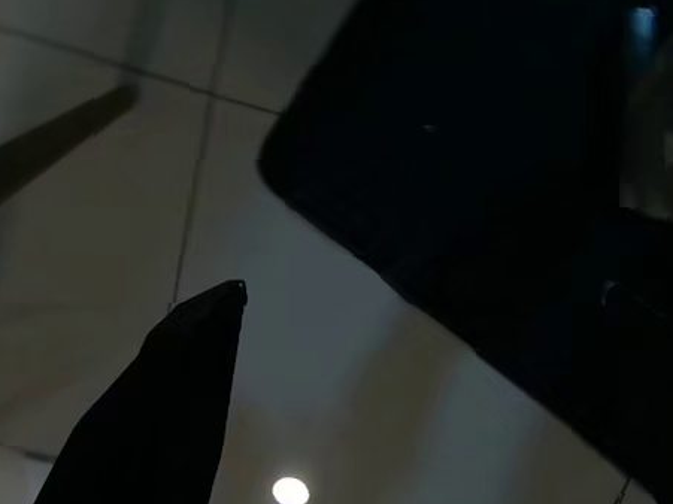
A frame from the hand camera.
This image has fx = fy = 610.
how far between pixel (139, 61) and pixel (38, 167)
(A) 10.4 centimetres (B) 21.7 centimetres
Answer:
B
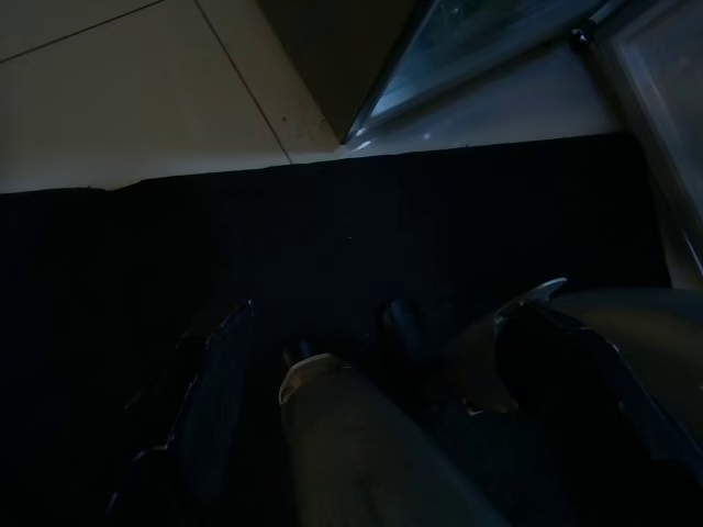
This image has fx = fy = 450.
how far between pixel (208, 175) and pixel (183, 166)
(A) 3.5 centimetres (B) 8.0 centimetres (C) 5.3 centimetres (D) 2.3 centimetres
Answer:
A
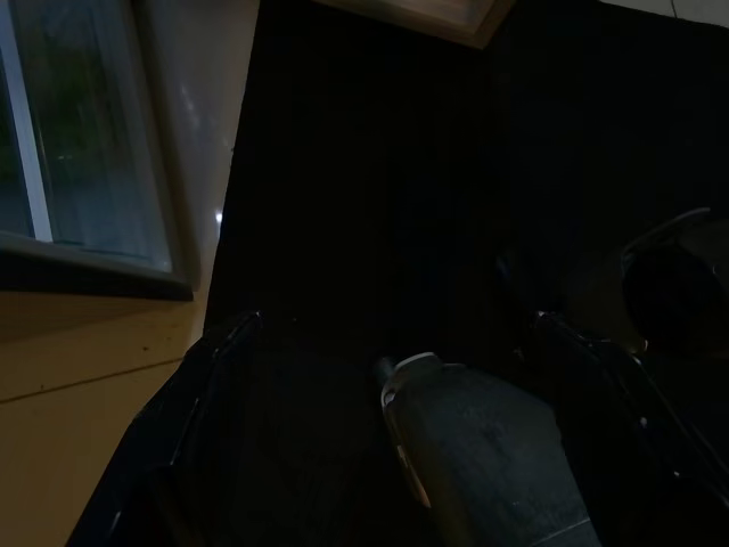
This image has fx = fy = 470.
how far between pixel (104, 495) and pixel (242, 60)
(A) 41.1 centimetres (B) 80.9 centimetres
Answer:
B
